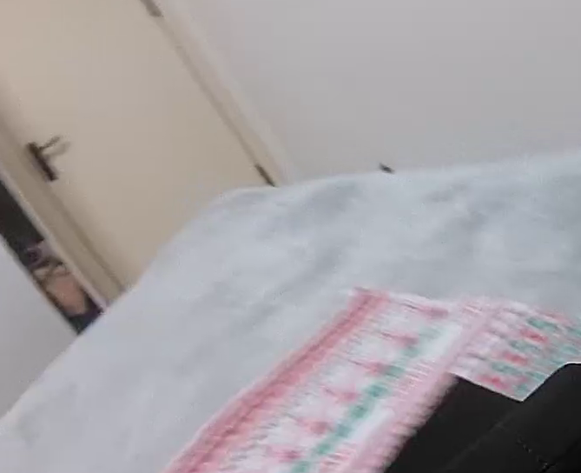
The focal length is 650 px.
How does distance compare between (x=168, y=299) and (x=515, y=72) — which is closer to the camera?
(x=168, y=299)

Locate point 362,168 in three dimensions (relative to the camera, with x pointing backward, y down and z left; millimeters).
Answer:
(-2063, -218, -222)

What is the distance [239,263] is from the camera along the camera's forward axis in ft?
2.875

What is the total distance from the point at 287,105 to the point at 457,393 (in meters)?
1.927

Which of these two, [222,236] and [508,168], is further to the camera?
[222,236]

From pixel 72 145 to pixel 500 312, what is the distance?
2129 mm

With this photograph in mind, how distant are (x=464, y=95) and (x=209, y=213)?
2.144 ft

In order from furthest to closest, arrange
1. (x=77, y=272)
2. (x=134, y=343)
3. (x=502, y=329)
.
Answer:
(x=77, y=272) → (x=134, y=343) → (x=502, y=329)

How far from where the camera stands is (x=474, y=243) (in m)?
0.491

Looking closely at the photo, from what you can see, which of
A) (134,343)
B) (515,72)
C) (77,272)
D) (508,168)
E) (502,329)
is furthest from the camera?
(77,272)

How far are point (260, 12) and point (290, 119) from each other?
1.363ft

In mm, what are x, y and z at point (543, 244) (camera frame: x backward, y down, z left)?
(-424, 2, -172)

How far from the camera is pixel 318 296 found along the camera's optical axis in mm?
607

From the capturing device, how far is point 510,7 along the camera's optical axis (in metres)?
1.229

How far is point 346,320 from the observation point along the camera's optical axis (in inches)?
20.64

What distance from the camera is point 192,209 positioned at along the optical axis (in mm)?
2382

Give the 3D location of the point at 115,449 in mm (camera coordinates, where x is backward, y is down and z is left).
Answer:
(-612, 201, 182)

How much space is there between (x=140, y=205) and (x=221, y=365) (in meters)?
1.794

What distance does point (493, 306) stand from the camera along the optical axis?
1.313 ft

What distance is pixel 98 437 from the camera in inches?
26.54

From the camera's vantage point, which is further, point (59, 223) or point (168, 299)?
point (59, 223)

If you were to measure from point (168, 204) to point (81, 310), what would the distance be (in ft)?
1.938

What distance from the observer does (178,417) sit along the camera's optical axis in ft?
1.873
